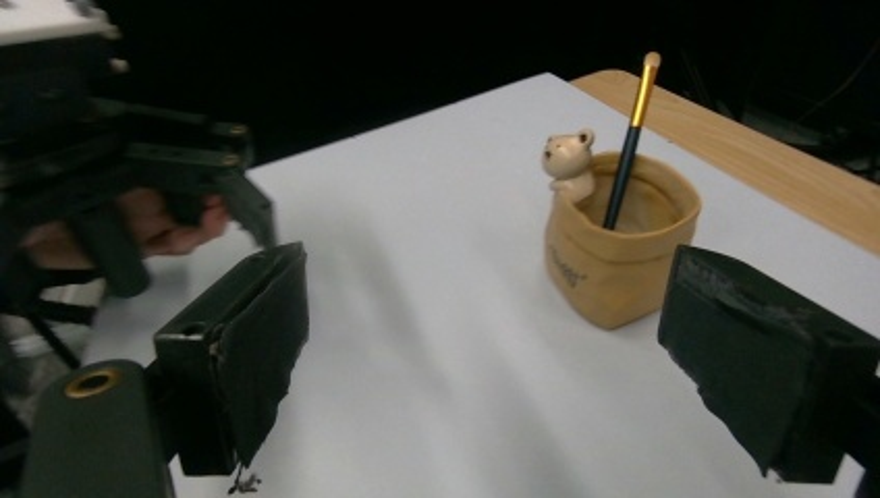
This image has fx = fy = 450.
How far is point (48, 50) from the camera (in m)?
0.169
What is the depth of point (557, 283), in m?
0.288
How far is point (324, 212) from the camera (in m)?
0.403
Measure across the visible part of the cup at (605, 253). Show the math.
Physical size ≈ 9.8 cm
Edges: (579, 310), (651, 158)
Apparent size = √((651 − 579)² + (310 − 158)²) = 168 px
